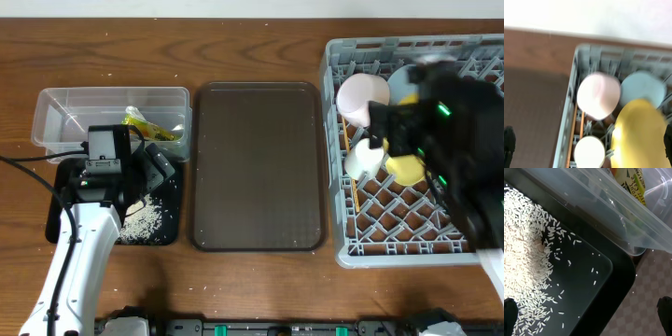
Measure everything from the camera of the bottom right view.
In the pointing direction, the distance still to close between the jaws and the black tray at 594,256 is 4.2in.
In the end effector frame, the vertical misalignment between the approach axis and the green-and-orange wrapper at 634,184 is 2.6in up.
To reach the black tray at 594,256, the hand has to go right.
